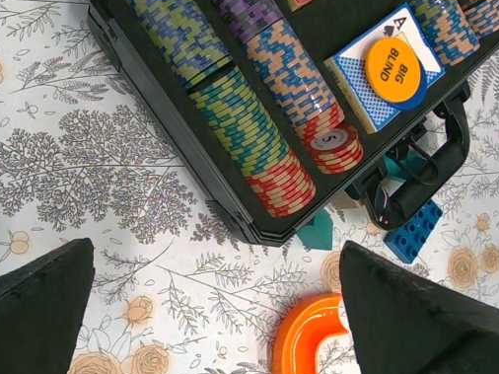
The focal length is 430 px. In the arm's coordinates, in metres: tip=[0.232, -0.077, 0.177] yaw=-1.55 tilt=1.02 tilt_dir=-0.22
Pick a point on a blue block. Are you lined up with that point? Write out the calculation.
Blue block: at (403, 240)
Spot straight below the gripper: (131, 242)
Error right in the picture: about 0.242 m
Error up in the picture: about 0.001 m
Picture right, in the arm's axes = (cos(yaw), sin(yaw)) = (cos(-1.55), sin(-1.55)) = (0.021, -1.000)
Picture up, in the arm's axes = (-sin(yaw), cos(yaw)) = (1.000, 0.021)
Move = error right * picture right + error up * picture up = 0.242 * (0.021, -1.000) + 0.001 * (1.000, 0.021) = (0.006, -0.242) m
Goal = tip + move = (0.232, -0.077) + (0.006, -0.242) = (0.238, -0.319) m
Distance to move = sqrt(0.006^2 + (-0.242)^2) = 0.242 m
Lined up (within 0.02 m)? 0.242 >= 0.02, so no
